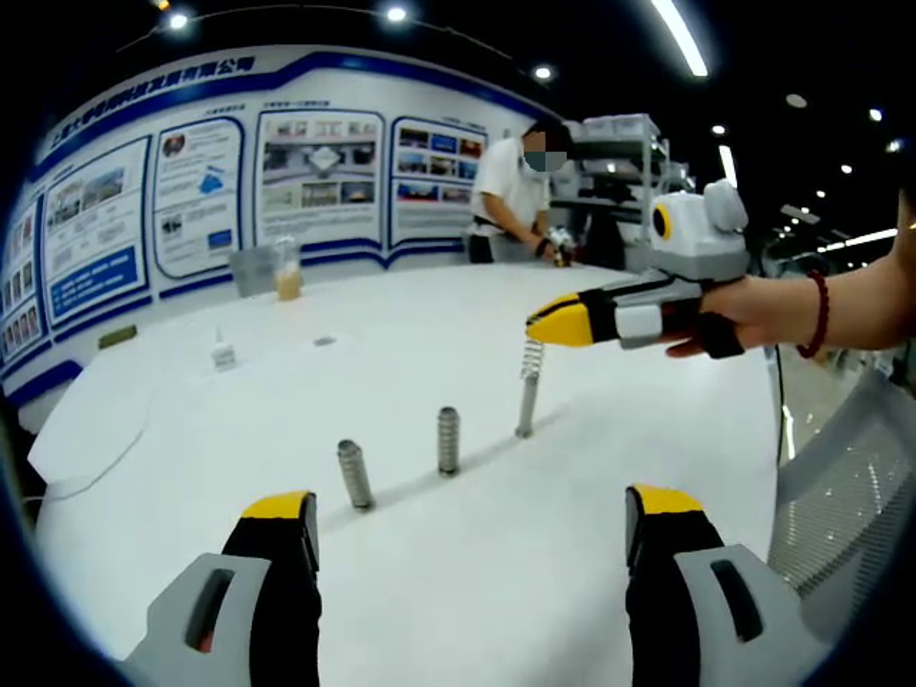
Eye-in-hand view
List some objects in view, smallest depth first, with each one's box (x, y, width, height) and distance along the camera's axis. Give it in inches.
- metal bolt: [515, 375, 25, 63]; 10.4 in
- small white bottle: [212, 328, 24, 44]; 13.2 in
- clear plastic bottle: [275, 236, 27, 65]; 27.5 in

